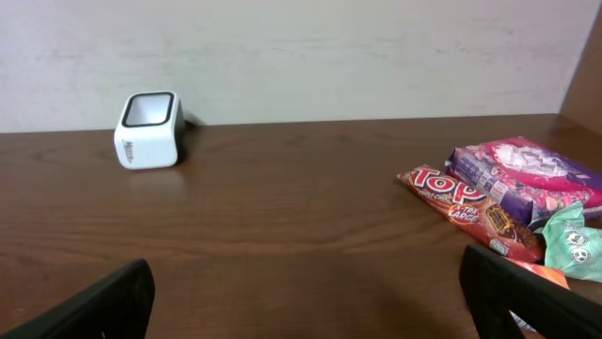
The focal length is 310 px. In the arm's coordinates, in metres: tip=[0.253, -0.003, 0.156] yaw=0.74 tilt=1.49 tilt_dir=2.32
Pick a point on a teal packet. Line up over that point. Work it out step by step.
Teal packet: at (574, 241)
Going straight down, the gripper lands: below the image
Offset right in the image: about 0.241 m
Offset up in the image: about 0.140 m
Image right, in the arm's axes = (cos(yaw), sin(yaw)) = (cos(0.74), sin(0.74)) = (0.738, 0.674)
Image up, in the arm's axes = (-sin(yaw), cos(yaw)) = (-0.674, 0.738)
Move = offset right * image right + offset up * image up = 0.241 * (0.738, 0.674) + 0.140 * (-0.674, 0.738) = (0.083, 0.266) m
Target = tip + move = (0.253, -0.003) + (0.083, 0.266) = (0.336, 0.263) m
Length of the move = sqrt(0.083^2 + 0.266^2) = 0.279 m
Lined up already (within 0.02 m)? 0.279 >= 0.02, so no
